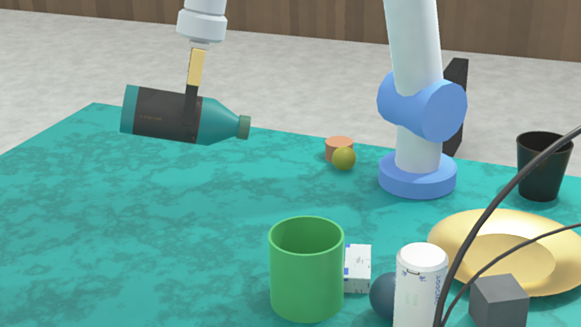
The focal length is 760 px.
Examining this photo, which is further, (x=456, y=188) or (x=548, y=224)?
(x=456, y=188)

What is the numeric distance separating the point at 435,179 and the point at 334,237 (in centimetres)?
28.4

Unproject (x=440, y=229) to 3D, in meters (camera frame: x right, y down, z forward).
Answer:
(0.209, 0.091, 1.052)

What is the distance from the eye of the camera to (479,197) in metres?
1.163

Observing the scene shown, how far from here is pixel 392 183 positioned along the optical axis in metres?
1.162

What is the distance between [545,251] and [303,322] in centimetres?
35.6

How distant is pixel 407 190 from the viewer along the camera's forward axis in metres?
1.152

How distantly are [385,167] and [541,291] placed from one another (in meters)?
0.342

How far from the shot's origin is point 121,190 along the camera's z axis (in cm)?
120.9

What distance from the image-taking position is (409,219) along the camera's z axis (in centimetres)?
110.8

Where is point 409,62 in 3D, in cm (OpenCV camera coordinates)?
(16.9, -14.3, 107.6)

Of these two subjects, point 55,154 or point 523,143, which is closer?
point 523,143

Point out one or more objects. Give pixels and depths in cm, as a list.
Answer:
- block (498, 304): 84.6 cm
- bottle (167, 115): 89.3 cm
- plate (528, 264): 99.0 cm
- mug (306, 275): 86.7 cm

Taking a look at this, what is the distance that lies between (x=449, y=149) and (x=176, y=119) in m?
1.900

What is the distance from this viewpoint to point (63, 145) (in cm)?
136.8

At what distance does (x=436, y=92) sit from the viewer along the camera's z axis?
1085 millimetres

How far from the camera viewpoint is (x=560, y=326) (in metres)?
0.881

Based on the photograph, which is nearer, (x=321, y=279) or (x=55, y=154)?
(x=321, y=279)
